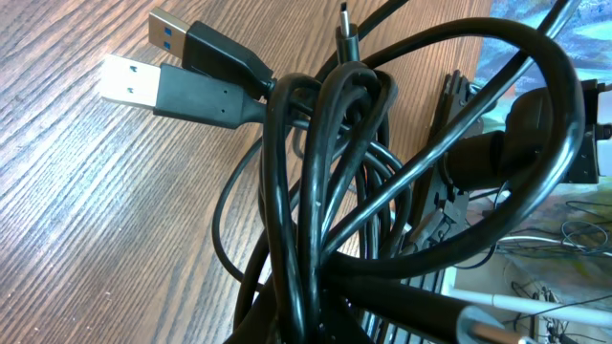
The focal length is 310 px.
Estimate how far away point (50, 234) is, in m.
0.20
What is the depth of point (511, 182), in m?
0.31
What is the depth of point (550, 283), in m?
1.96
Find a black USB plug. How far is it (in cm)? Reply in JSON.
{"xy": [185, 96], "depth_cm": 8.8}
